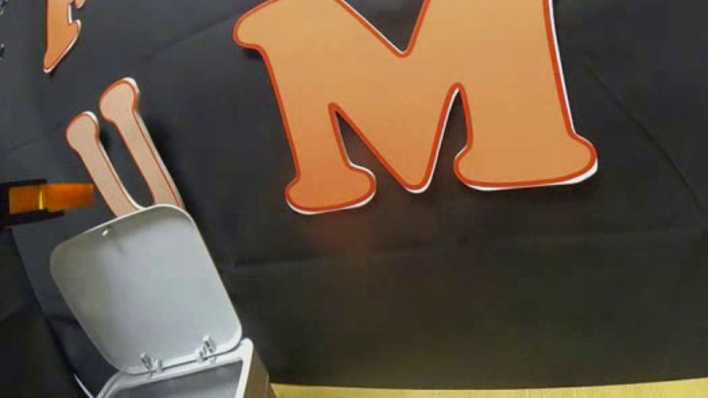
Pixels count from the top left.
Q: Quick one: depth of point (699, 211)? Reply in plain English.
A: Measured from the camera, point (699, 211) is 431 mm away.
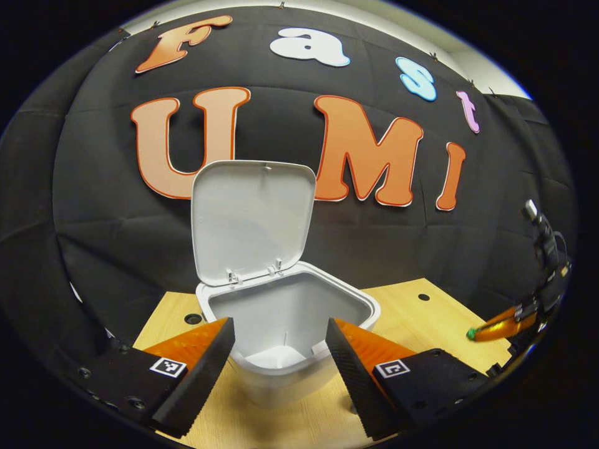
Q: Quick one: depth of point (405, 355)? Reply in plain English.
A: Measured from the camera, point (405, 355) is 77 mm away.
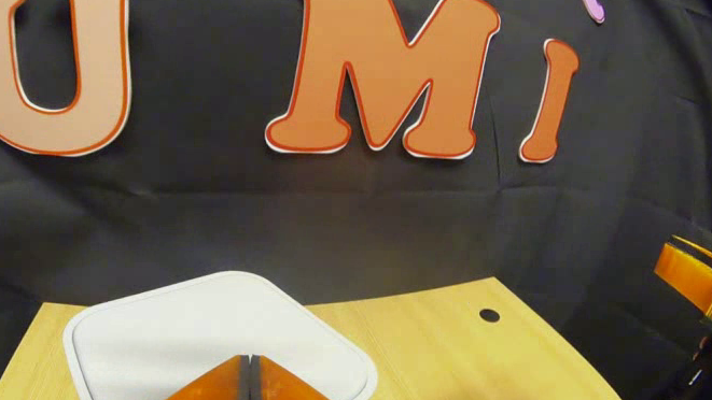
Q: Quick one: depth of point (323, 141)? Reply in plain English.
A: Measured from the camera, point (323, 141) is 474 mm away.
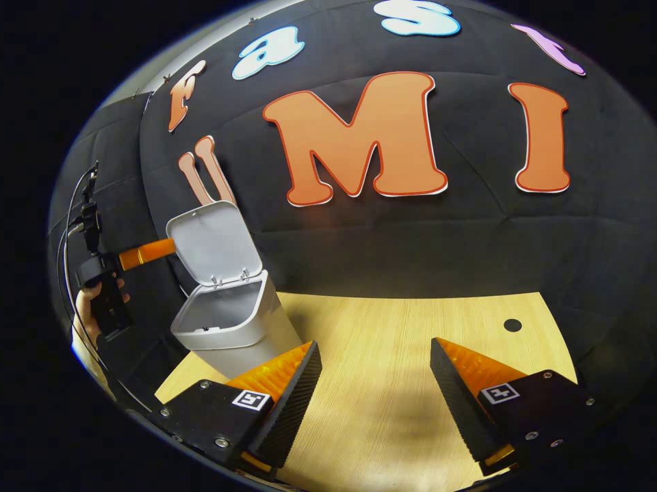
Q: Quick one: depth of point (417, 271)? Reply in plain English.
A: Measured from the camera, point (417, 271) is 628 mm away.
